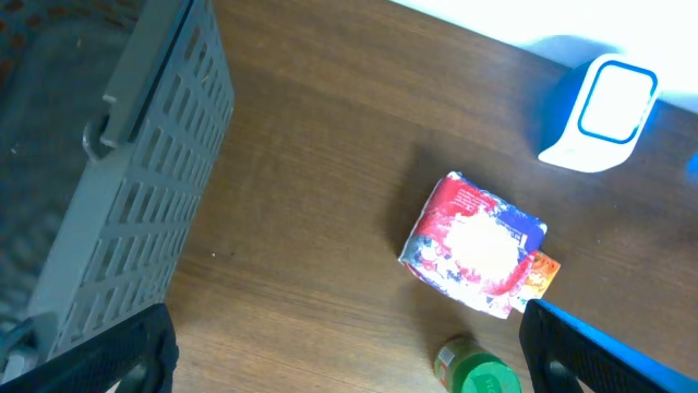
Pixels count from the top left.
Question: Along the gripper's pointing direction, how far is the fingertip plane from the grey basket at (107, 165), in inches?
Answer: 3.4in

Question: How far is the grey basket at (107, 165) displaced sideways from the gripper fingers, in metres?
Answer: left 0.116m

